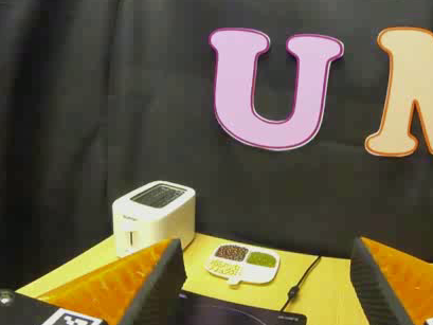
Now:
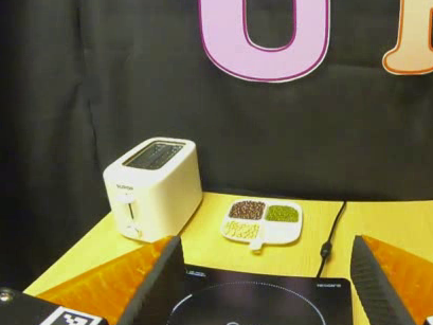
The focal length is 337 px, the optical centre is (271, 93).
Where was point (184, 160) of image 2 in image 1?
[184, 203]
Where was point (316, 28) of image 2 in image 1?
[312, 108]
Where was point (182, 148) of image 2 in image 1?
[183, 193]
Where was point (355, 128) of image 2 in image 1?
[335, 195]
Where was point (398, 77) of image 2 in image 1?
[378, 157]
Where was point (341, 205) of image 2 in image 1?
[315, 259]
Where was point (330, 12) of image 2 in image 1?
[326, 95]
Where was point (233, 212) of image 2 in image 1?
[219, 252]
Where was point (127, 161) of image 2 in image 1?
[134, 197]
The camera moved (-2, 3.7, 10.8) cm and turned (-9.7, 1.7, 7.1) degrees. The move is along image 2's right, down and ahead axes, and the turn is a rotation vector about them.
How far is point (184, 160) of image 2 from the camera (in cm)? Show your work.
Match in image 1: (184, 203)
Lens distortion: too large to triangulate
Estimated depth: about 61.8 cm
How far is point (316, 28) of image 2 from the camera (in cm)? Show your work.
Match in image 1: (312, 108)
Lens distortion: too large to triangulate
Estimated depth: about 62.0 cm
